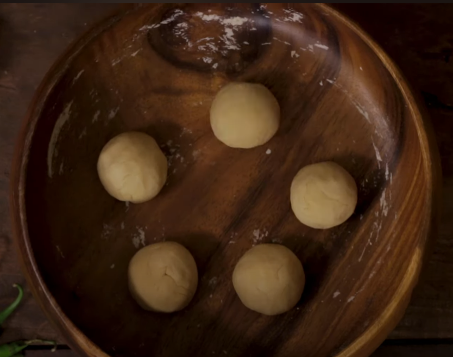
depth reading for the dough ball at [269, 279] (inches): 22.8
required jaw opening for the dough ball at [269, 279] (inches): 2.0
